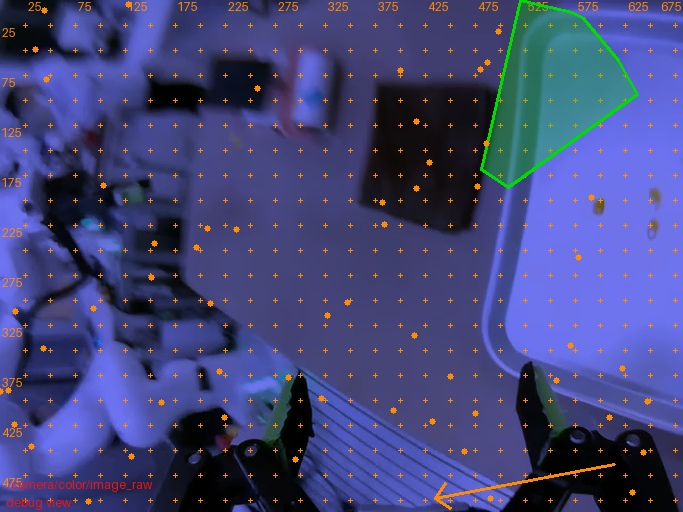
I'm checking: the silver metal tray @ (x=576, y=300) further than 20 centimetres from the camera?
Yes.
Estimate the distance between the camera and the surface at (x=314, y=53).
Roughly 48 centimetres from the viewpoint.
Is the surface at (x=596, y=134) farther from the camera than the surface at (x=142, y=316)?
No.
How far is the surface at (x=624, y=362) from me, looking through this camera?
Somewhere near 27 centimetres.
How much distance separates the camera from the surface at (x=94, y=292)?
It's 215 centimetres away.
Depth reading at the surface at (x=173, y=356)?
I'd estimate 225 centimetres.
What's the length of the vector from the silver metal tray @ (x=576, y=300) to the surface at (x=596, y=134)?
Close to 15 centimetres.
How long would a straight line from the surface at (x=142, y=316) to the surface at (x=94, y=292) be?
About 43 centimetres, straight-line.
